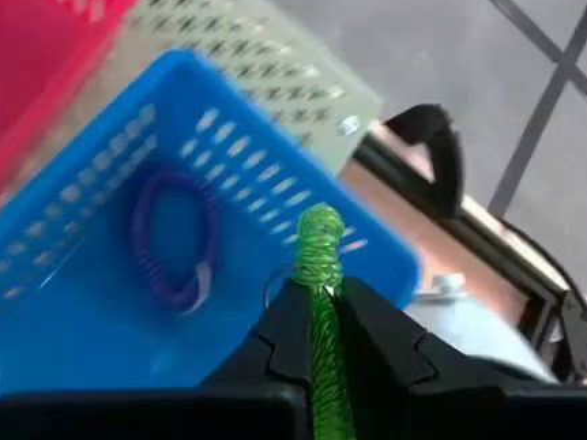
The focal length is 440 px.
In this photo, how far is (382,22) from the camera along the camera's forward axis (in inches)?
48.43

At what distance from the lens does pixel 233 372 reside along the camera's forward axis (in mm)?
62

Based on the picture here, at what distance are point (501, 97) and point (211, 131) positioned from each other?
1429 mm

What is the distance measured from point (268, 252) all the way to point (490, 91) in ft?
4.532

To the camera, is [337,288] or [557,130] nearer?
[337,288]

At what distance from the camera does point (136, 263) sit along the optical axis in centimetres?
16.7

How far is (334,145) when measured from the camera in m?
0.211

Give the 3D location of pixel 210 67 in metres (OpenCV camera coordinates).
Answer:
(-0.026, -0.048, 0.135)

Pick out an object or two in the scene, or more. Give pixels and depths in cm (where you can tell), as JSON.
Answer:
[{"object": "green coiled band", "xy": [320, 264]}, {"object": "purple coil", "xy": [173, 247], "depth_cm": 17.1}, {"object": "blue basket", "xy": [51, 315], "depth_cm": 15.4}]

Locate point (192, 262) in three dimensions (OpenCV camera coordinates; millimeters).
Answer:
(-40, 17, 173)

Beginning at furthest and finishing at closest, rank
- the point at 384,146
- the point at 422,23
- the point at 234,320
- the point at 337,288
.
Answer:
the point at 422,23 > the point at 384,146 > the point at 234,320 > the point at 337,288

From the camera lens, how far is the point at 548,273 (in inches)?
15.39

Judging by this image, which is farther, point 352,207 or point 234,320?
point 234,320

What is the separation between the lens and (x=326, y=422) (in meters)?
0.086

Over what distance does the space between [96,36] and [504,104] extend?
146.4 cm

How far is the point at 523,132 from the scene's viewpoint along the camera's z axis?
4.527ft

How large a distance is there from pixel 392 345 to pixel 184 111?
0.374ft

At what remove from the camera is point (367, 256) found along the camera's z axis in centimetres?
16.3
